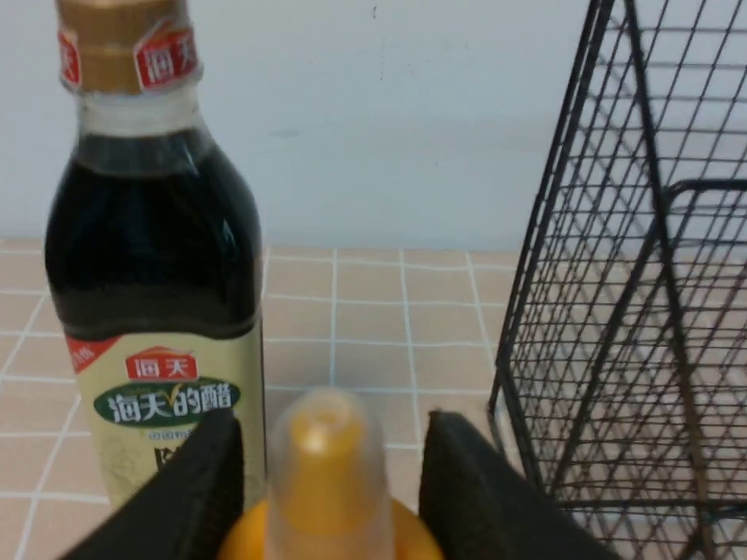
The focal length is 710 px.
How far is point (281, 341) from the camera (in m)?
0.44
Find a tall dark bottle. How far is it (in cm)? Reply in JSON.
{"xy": [151, 232], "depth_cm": 19.0}
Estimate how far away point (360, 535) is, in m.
0.09
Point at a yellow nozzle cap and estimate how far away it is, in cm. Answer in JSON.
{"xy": [329, 496], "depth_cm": 8.5}
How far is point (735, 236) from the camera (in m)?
0.52
